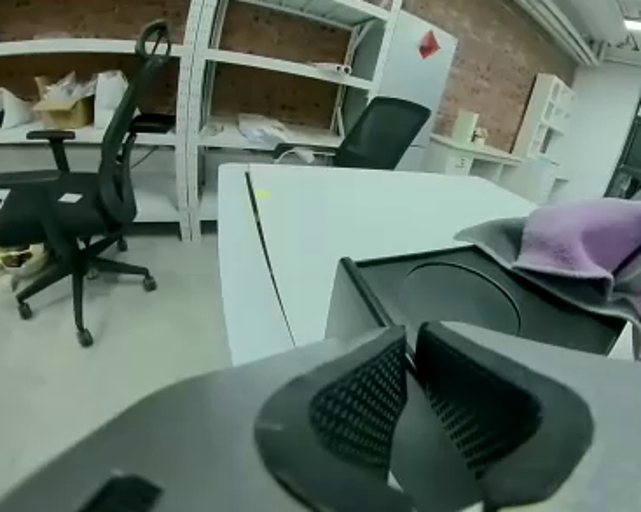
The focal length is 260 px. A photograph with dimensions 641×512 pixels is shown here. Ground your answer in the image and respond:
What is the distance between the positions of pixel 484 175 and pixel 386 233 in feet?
9.275

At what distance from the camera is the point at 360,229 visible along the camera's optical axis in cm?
38.4

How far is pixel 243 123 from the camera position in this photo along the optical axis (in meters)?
1.460

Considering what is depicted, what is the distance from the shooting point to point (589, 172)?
2.488m

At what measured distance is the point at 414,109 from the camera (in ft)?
3.110

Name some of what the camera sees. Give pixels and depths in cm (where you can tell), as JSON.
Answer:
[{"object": "office chair", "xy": [68, 196]}, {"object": "box", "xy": [463, 285], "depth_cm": 17.3}]

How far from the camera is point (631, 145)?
6.316 feet

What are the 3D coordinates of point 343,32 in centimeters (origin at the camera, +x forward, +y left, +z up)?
(156.9, -5.3, 164.8)

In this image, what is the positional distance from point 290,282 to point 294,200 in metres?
0.189

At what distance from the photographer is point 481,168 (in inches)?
95.56

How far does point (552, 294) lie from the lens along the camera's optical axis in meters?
0.161

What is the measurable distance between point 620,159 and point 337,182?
4.844 m

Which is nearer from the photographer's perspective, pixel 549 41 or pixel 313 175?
pixel 313 175

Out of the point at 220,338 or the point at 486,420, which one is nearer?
the point at 486,420

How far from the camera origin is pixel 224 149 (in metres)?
1.886

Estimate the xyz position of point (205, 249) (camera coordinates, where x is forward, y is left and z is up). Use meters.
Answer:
(1.598, 0.669, 0.025)

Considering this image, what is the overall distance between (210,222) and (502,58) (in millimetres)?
3334

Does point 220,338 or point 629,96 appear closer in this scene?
point 220,338
